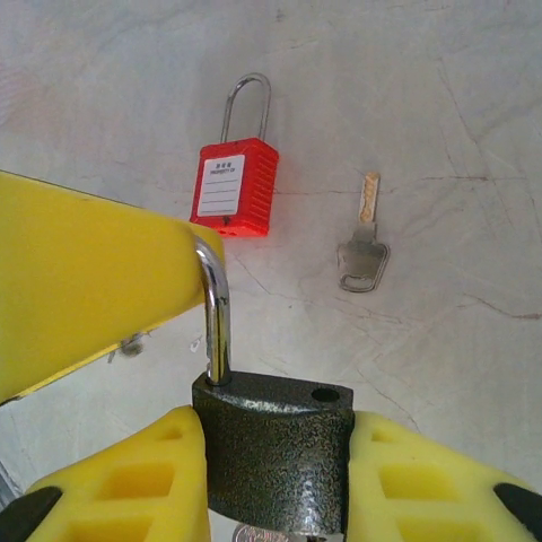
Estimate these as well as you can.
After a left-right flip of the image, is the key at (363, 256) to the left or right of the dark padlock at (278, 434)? Left.
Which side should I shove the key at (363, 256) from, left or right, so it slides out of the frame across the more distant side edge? Right.
